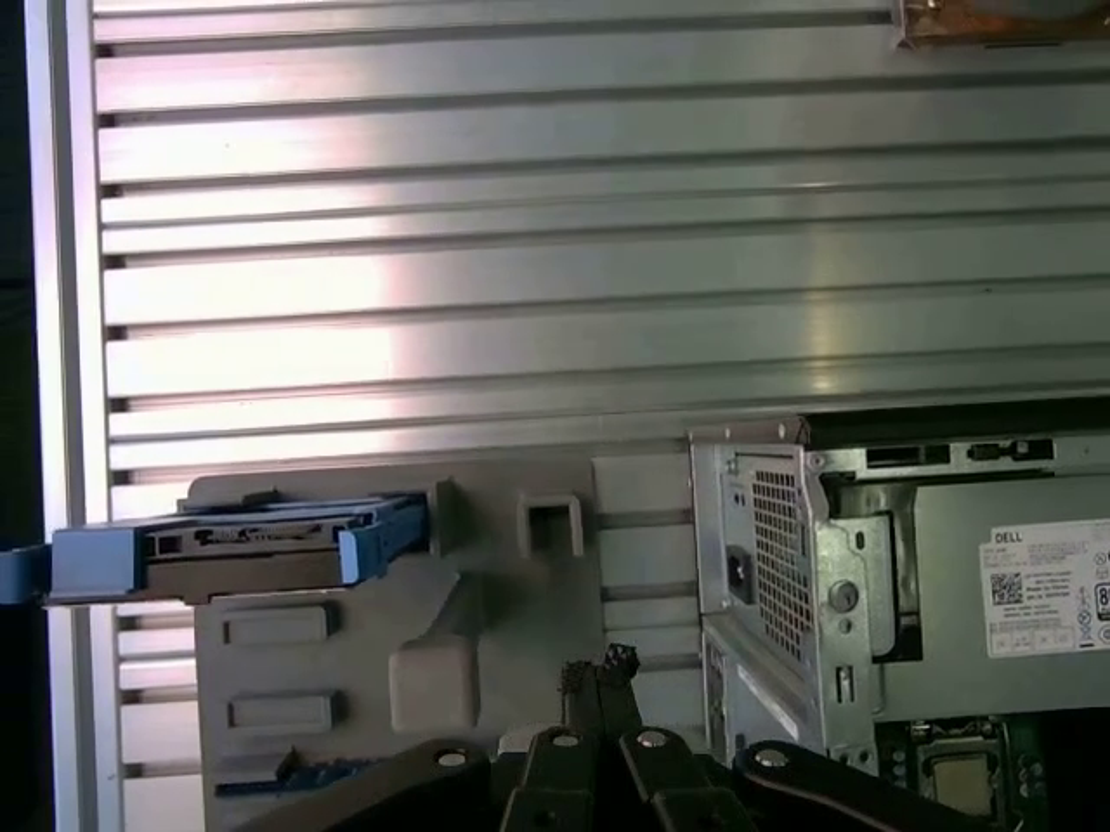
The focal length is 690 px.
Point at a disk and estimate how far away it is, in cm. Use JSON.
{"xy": [243, 545], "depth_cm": 22.1}
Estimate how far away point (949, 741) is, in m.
0.357
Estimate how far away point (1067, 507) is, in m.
0.223
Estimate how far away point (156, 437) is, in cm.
37.4
